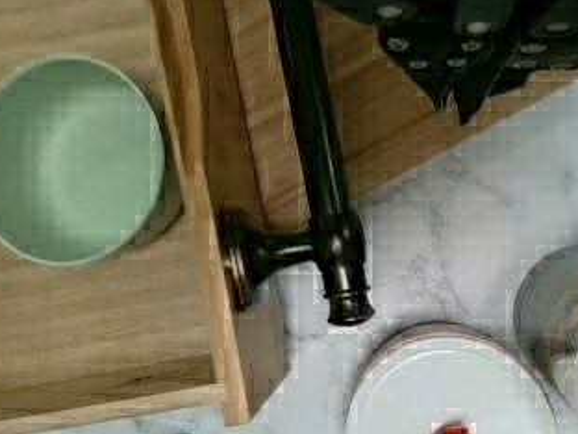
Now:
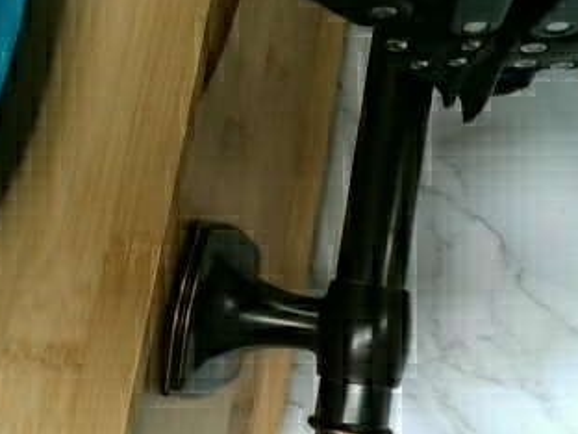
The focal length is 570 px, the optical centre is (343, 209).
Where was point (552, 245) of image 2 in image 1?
[77, 229]
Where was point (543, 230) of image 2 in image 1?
[69, 222]
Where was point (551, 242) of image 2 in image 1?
[75, 227]
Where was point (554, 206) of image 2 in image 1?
[70, 207]
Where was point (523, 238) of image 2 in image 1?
[61, 229]
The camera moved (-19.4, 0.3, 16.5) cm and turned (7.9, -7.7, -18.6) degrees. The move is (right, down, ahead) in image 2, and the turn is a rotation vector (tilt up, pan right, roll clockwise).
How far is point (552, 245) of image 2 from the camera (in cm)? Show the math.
Match in image 1: (77, 229)
Lens distortion: small
Corrected for the turn = (77, 229) rotated by (-7.9, 7.7, 18.6) degrees = (158, 234)
Shift in x = 158 - 552 = -394 px
Pixels from centre = 158 - 343 = -185 px
Depth = (focal length * move right - pixels from centre * move ahead) / shift = (570 * (-19.4) - (-185) * 16.5) / (-394) = (-11058 - (-3052.5)) / (-394) = -8005.5 / (-394) = 20.3 cm
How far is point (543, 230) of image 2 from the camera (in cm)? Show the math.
Match in image 1: (69, 222)
Lens distortion: small
Corrected for the turn = (69, 222) rotated by (-7.9, 7.7, 18.6) degrees = (154, 225)
Shift in x = 154 - 543 = -389 px
Pixels from centre = 154 - 343 = -189 px
Depth = (focal length * move right - pixels from centre * move ahead) / shift = (570 * (-19.4) - (-189) * 16.5) / (-389) = (-11058 - (-3118.5)) / (-389) = -7939.5 / (-389) = 20.4 cm
